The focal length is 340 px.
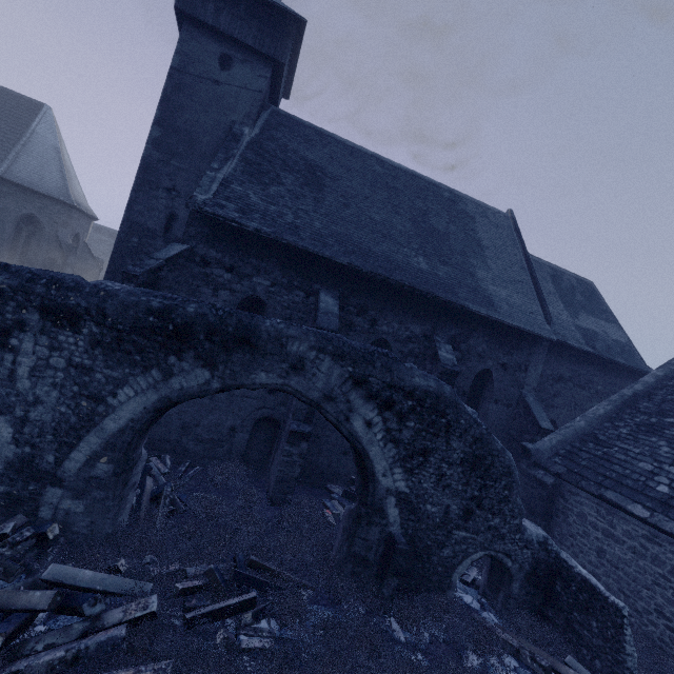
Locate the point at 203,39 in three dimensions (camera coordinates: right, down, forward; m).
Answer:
(-4.58, -10.24, 11.59)

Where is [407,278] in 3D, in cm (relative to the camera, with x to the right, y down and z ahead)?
(233, -195, 1123)

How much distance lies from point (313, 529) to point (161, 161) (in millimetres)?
12367

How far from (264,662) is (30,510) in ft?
14.8

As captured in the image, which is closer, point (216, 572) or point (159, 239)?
point (216, 572)

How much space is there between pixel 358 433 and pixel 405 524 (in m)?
2.19

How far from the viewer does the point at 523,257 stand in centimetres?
1534

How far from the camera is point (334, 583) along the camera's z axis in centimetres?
661

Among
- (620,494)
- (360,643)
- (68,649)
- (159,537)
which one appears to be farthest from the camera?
(620,494)

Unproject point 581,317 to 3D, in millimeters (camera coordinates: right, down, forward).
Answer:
(11160, -888, 15359)

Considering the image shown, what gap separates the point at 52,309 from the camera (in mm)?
5430

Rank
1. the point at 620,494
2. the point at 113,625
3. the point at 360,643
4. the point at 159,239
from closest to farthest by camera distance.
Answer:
the point at 113,625 → the point at 360,643 → the point at 620,494 → the point at 159,239

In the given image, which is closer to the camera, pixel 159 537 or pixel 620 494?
pixel 159 537

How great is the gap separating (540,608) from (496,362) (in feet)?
24.0

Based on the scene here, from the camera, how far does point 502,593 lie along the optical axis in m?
7.45

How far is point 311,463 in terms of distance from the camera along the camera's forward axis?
10914 millimetres

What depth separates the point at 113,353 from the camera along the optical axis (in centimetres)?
570

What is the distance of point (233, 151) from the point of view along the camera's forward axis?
1105 centimetres

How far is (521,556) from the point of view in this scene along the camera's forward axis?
7332 millimetres

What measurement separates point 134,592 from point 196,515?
7.63 feet

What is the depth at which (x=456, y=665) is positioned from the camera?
589 cm

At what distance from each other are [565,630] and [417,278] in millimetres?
9415

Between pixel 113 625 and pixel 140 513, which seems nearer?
pixel 113 625
